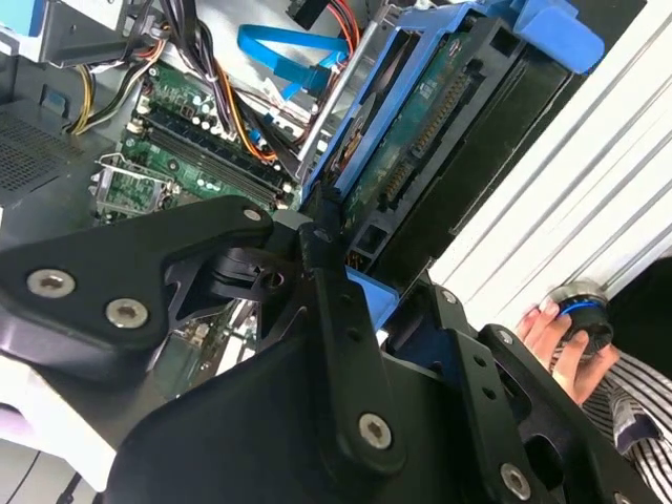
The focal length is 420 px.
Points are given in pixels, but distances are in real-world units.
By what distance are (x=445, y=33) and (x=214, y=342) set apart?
42.4cm

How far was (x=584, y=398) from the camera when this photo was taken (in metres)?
0.491

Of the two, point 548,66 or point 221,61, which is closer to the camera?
point 548,66

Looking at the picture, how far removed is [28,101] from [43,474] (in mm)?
1352

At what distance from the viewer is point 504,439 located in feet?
0.252

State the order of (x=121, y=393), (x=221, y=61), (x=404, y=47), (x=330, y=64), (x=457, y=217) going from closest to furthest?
(x=121, y=393) → (x=457, y=217) → (x=404, y=47) → (x=330, y=64) → (x=221, y=61)

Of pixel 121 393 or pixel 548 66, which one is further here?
pixel 548 66

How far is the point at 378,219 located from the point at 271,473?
0.262ft

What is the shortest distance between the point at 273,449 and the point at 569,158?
426 millimetres

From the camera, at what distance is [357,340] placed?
84 mm

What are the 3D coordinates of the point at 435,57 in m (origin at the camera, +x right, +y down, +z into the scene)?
(0.031, -0.059, 0.127)

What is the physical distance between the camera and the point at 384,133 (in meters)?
0.142

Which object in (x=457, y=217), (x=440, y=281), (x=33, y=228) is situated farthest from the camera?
(x=440, y=281)

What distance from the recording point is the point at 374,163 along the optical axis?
141 millimetres

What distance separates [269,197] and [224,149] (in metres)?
0.062

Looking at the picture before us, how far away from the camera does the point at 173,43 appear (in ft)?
1.155

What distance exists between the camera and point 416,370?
9.5 cm

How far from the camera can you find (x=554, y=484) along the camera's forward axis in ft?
0.295

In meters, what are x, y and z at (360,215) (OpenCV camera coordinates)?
(0.008, -0.010, 0.131)

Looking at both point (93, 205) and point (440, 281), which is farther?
point (440, 281)

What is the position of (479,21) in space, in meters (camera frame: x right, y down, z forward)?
(0.039, -0.061, 0.110)

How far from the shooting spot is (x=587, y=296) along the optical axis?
44.9 centimetres

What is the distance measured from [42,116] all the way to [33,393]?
1.347 feet
